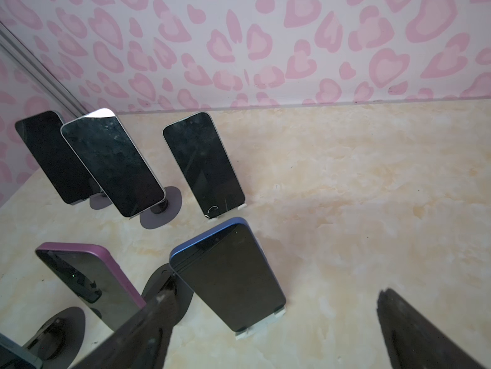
> up or down in the picture so the gripper points at the black stand at pixel (55, 343)
Down.
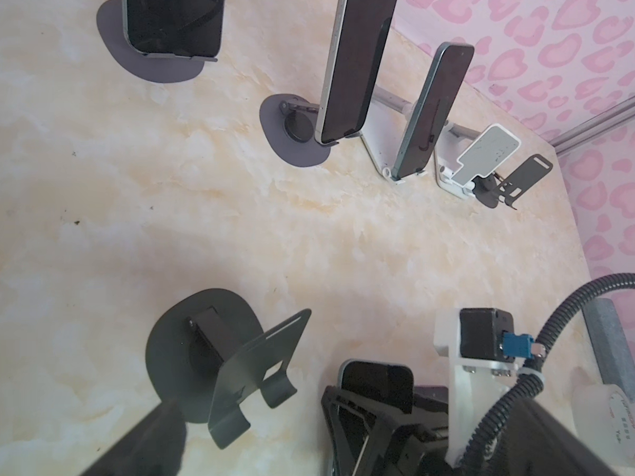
> up or down in the picture so the gripper points at the grey round stand at pixel (153, 68)
Up.
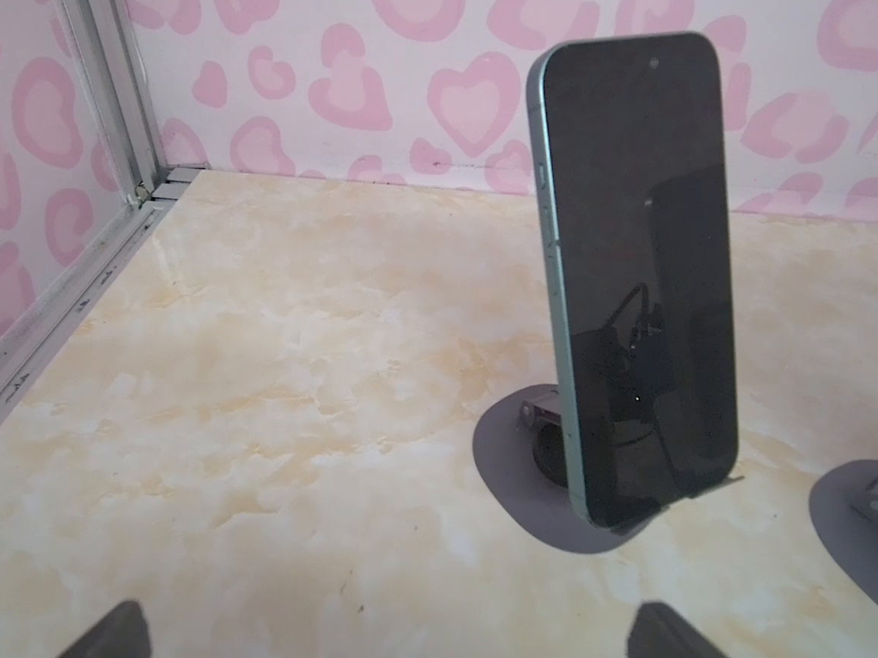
> up or down in the picture so the gripper points at the phone at pixel (625, 98)
Up.
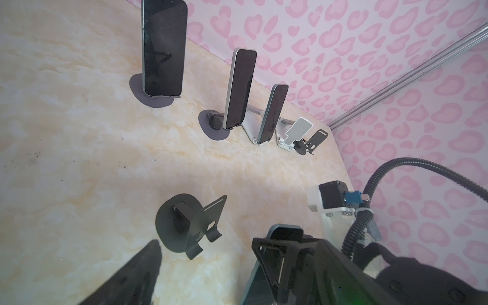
> up or down in the picture so the gripper points at the grey round stand at pixel (136, 83)
Up.
